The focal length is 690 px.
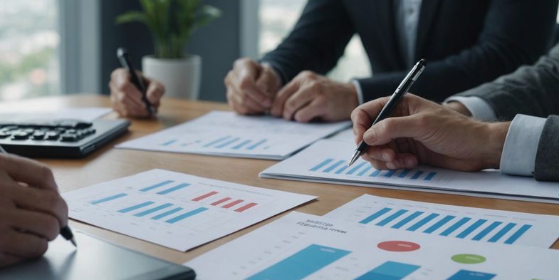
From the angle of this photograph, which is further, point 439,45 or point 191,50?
point 191,50

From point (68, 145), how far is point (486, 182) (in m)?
0.71

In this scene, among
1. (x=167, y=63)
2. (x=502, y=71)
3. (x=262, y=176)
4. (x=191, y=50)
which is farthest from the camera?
(x=191, y=50)

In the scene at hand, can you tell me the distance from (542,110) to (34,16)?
3.35m

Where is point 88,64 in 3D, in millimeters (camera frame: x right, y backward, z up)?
(-1195, -4335, 473)

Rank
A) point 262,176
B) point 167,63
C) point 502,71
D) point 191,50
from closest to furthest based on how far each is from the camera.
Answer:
point 262,176 → point 502,71 → point 167,63 → point 191,50

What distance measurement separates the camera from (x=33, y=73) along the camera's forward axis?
4102mm

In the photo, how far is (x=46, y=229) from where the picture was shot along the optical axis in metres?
0.69

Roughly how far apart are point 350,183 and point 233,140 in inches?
15.3

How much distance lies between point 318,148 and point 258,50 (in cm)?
336

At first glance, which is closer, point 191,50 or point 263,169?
point 263,169

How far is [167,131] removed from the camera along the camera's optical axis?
1.50 m

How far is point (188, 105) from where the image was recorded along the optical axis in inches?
73.8

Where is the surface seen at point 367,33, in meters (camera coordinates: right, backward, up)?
(0.27, -2.12, 0.32)

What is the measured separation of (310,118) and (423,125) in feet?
1.64

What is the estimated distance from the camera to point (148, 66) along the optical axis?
161 inches

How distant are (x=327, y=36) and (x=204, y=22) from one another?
2.18m

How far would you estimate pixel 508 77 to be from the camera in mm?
1503

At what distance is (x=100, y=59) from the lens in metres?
4.34

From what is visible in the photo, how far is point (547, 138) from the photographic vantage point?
3.54 feet

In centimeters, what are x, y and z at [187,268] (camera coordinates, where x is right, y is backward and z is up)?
(-9, -68, -13)

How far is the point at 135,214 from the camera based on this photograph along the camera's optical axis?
35.2 inches
